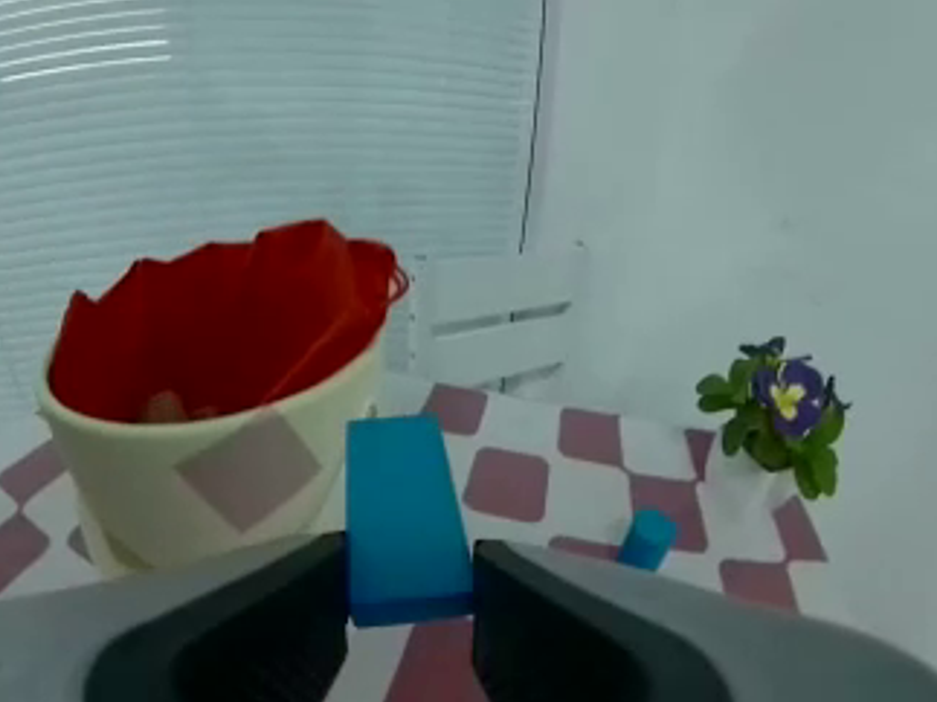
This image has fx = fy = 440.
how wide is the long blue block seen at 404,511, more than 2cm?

yes

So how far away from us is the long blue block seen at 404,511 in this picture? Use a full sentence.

The range from the camera to the long blue block seen at 404,511 is 11.5cm.

